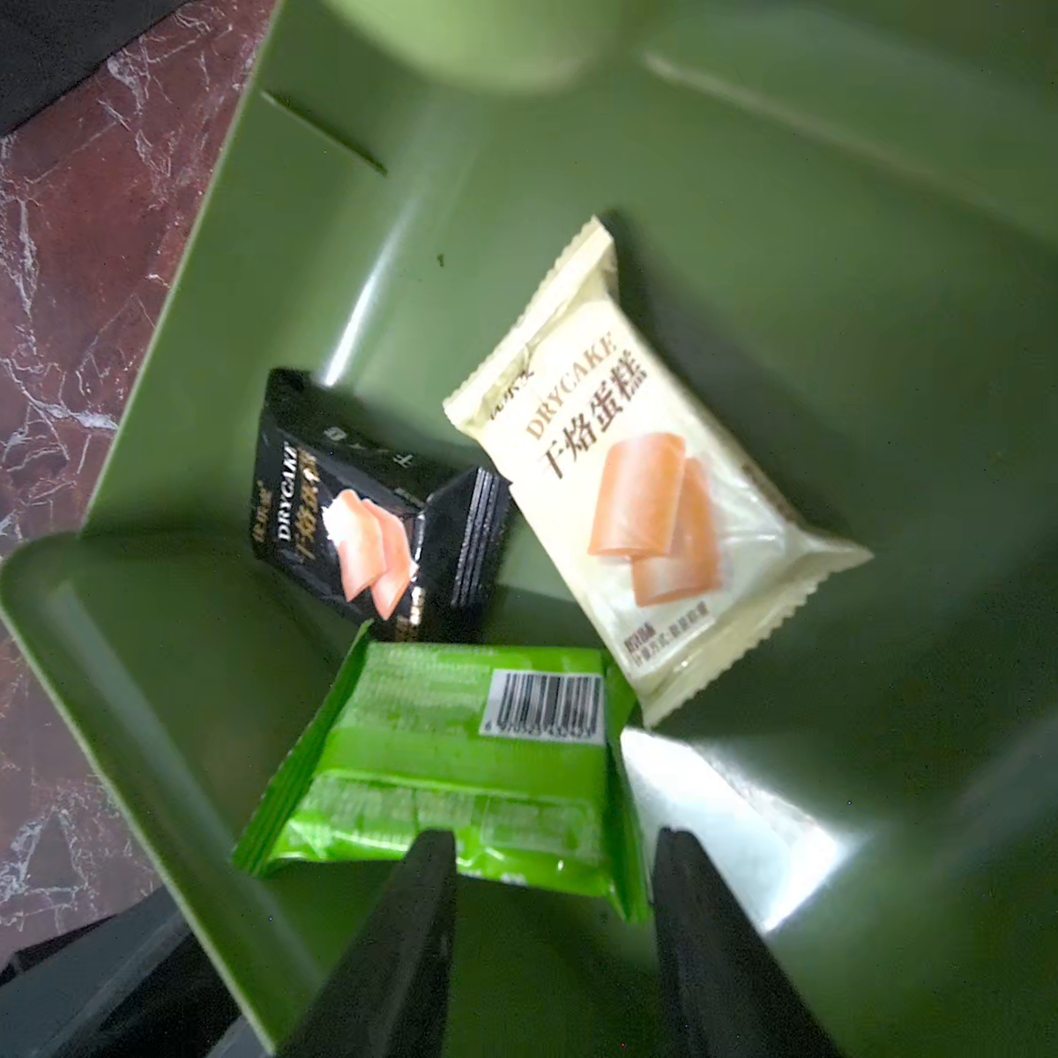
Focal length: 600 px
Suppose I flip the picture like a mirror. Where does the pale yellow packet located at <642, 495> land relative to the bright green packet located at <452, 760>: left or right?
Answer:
Left
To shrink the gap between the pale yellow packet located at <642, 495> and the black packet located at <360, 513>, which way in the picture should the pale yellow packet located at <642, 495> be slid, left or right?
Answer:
Left
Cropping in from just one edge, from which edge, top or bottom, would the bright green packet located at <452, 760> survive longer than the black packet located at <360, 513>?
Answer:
Top
